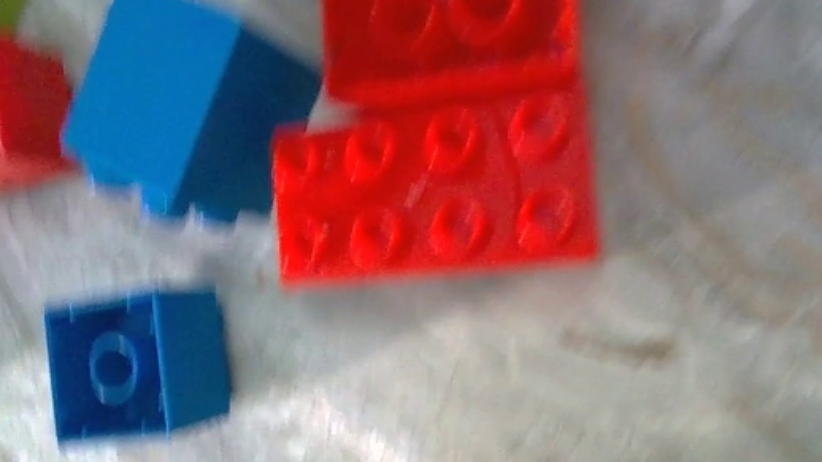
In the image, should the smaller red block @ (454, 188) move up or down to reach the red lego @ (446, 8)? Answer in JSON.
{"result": "up"}
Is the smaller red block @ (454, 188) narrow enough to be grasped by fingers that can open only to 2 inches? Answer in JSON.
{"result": true}
